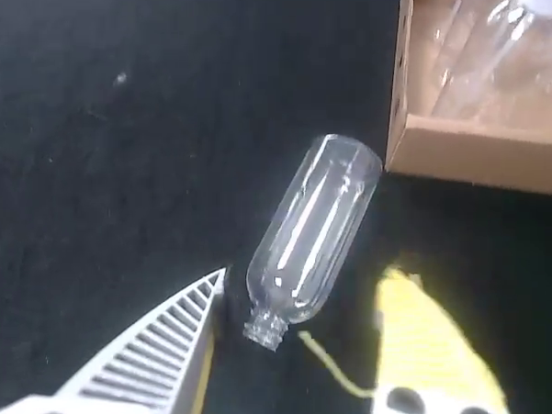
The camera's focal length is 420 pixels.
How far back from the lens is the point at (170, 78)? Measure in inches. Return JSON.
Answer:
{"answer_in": 11.2}
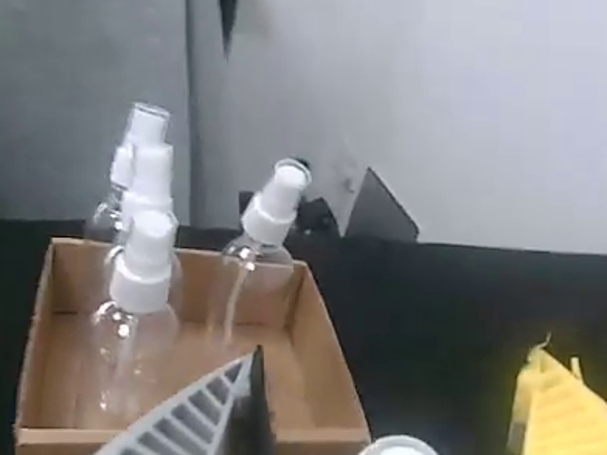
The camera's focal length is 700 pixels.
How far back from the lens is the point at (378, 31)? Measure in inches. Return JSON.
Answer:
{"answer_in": 63.1}
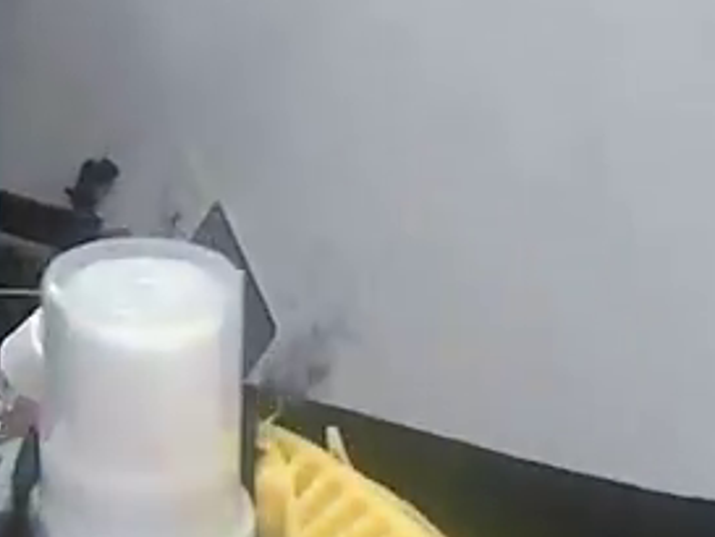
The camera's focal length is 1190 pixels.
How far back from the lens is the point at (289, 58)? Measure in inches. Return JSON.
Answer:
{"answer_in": 61.9}
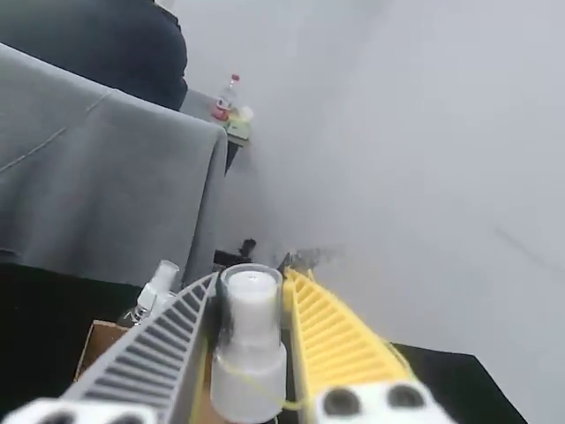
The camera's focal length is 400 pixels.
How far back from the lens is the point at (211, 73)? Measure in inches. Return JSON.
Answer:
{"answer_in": 93.6}
